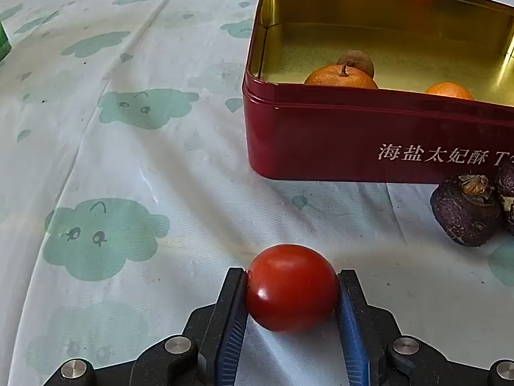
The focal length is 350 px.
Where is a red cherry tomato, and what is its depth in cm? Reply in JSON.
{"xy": [293, 284], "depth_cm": 10.0}
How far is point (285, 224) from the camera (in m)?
0.149
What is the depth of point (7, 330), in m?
0.106
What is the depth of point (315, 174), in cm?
16.2
